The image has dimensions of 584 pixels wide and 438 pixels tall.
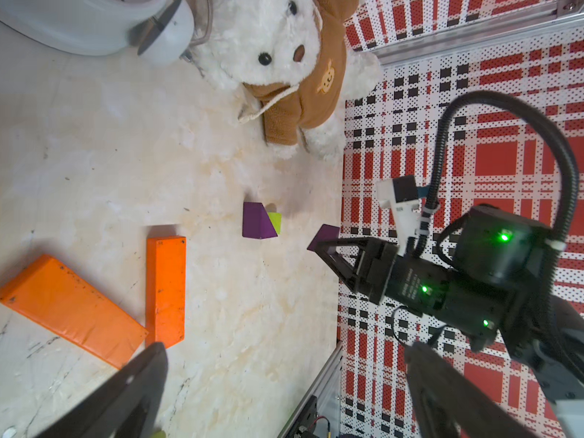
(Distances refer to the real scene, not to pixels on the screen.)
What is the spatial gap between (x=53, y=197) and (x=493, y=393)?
2.690 ft

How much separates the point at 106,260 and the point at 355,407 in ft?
2.57

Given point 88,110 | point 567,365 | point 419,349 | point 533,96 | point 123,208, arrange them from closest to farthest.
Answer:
point 419,349, point 88,110, point 123,208, point 567,365, point 533,96

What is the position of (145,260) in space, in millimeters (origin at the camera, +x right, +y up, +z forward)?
(-122, -32, 202)

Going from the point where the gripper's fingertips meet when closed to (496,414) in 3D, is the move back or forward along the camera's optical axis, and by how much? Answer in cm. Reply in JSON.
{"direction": "back", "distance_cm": 3.3}

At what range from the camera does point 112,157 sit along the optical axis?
0.17 metres

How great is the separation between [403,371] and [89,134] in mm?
774

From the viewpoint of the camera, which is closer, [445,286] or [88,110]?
[88,110]

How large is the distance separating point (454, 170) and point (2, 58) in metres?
0.70

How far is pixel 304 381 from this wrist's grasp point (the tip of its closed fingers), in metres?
0.49

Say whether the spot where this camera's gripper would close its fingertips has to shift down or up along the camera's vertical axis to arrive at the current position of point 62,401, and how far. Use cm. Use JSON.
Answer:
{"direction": "down", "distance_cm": 6.3}

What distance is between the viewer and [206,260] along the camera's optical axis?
0.848 feet

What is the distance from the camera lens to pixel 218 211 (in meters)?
0.27

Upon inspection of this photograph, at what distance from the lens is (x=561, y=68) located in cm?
49.6

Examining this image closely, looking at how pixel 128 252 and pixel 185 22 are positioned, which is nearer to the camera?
pixel 185 22

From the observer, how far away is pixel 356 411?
713 mm

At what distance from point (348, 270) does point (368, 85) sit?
0.28m

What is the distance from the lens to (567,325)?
0.24m

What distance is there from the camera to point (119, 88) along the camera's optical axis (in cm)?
17.5

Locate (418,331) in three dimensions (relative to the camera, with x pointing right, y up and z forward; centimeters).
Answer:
(31.8, -26.4, 63.3)

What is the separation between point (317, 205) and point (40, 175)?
1.402ft

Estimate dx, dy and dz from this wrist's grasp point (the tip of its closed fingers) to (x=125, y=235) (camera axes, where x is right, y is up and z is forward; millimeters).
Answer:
(-126, 38, 91)

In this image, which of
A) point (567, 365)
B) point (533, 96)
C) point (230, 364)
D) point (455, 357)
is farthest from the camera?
point (455, 357)

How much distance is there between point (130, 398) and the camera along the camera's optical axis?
7.4cm

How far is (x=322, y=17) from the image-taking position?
27.4 cm

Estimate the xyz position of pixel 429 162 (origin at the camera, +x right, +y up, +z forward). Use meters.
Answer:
(0.330, 0.128, 0.604)

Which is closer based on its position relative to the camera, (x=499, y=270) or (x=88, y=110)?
(x=88, y=110)
